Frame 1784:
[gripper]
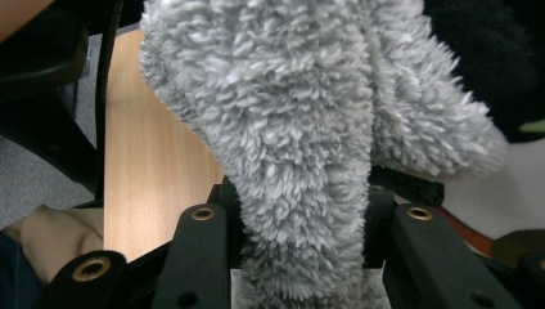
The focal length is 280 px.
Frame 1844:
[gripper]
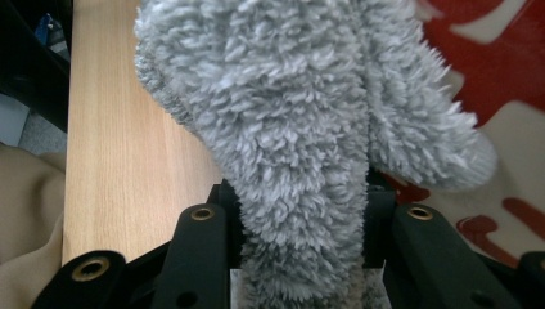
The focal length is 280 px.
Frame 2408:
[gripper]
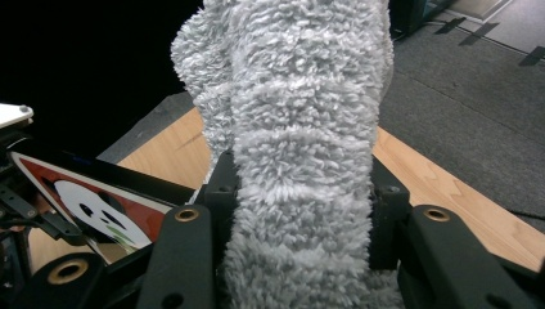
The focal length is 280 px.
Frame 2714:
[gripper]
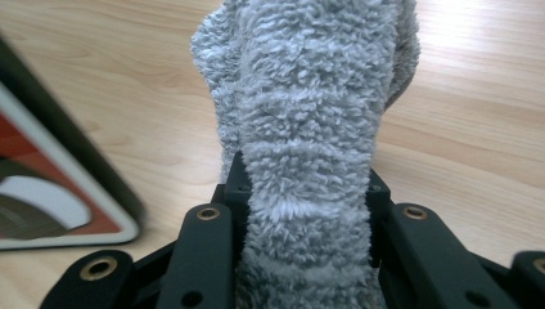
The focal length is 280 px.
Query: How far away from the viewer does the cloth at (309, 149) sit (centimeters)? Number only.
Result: 6.9
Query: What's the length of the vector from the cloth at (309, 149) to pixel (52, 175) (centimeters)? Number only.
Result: 11.7
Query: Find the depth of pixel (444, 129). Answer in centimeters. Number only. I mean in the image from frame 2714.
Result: 16.3
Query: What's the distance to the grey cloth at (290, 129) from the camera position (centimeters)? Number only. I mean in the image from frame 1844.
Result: 6.5
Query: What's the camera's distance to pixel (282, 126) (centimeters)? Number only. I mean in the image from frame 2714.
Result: 7.0
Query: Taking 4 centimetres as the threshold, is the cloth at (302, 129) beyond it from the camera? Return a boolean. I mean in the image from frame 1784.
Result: True
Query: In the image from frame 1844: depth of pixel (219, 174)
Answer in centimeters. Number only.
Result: 17.0
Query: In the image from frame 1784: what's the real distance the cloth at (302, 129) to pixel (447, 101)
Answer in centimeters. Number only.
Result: 3.6
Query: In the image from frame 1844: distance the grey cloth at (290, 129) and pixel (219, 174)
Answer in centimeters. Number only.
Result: 11.2
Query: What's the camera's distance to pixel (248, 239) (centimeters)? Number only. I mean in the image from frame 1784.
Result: 7.8
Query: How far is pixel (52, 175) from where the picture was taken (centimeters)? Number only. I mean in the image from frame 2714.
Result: 12.1
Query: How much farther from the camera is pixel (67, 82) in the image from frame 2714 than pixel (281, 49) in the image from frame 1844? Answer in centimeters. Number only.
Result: 19.0
